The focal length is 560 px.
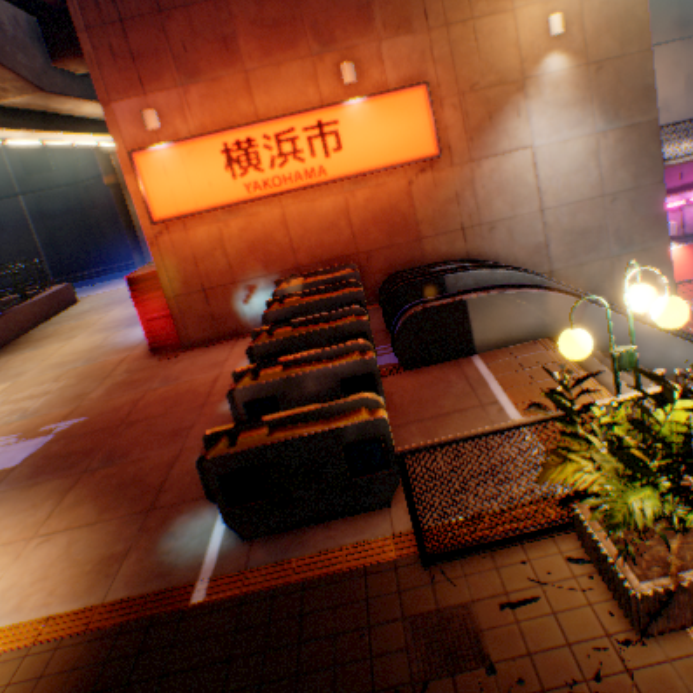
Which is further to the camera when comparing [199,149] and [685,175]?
[685,175]

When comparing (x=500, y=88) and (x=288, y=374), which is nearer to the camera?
(x=288, y=374)

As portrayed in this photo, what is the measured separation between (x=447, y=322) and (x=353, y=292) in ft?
8.09

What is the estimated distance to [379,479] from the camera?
20.2ft

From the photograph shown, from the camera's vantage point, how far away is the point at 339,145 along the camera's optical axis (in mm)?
12131

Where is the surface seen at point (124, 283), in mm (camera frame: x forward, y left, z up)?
(26920, 10492, 3137)

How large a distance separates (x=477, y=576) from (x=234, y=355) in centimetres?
850

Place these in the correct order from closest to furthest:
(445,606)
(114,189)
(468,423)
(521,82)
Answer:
(445,606) < (468,423) < (521,82) < (114,189)

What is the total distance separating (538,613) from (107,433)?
26.1 ft

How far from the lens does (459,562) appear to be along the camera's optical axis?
5245mm

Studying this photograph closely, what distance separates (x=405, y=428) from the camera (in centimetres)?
770

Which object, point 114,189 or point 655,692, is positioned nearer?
point 655,692

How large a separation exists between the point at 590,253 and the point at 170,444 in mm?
10402

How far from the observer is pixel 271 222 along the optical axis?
1289 cm

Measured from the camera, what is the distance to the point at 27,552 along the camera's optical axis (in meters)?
7.26

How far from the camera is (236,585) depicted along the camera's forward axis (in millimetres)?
5722

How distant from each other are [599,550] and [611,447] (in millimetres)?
1062

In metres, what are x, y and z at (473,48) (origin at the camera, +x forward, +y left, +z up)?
(11.62, -2.83, 6.64)

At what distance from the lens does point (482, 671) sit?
425cm

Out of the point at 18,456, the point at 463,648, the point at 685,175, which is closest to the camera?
the point at 463,648

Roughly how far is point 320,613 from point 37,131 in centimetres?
1651

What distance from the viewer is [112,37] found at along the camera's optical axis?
11.5 m

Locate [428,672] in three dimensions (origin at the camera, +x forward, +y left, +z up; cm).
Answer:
(435, -62, -236)
